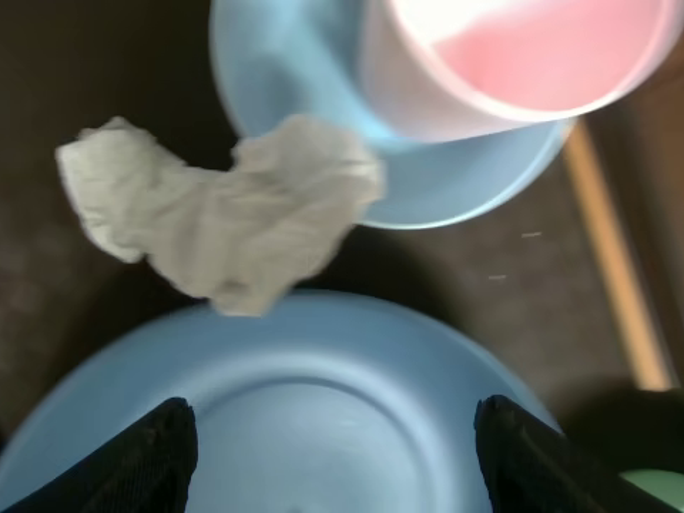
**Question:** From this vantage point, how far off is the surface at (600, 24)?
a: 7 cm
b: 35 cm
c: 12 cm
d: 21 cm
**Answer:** c

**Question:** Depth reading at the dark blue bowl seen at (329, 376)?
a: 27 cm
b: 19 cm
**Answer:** b

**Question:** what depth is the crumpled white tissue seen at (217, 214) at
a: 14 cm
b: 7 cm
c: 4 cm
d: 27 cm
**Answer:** a

